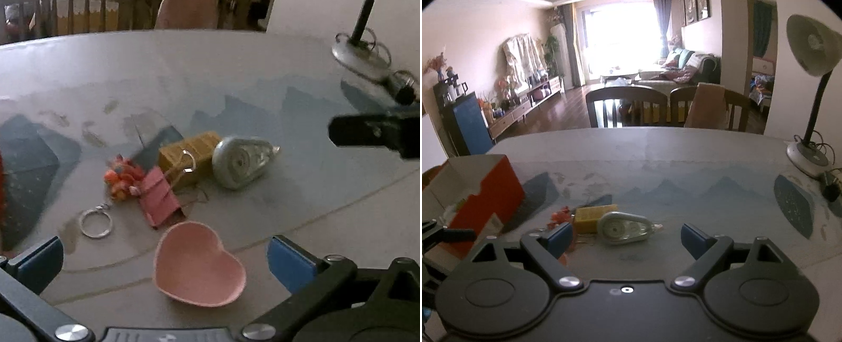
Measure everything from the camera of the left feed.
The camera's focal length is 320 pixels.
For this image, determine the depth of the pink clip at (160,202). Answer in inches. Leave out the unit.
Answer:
10.9
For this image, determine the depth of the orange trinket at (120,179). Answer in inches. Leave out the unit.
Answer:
11.6
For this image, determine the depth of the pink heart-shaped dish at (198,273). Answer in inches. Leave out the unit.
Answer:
9.6
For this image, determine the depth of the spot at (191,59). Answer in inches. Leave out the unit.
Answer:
20.7
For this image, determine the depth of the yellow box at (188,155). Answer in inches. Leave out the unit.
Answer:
12.1
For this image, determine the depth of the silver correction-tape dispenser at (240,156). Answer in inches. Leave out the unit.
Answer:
12.6
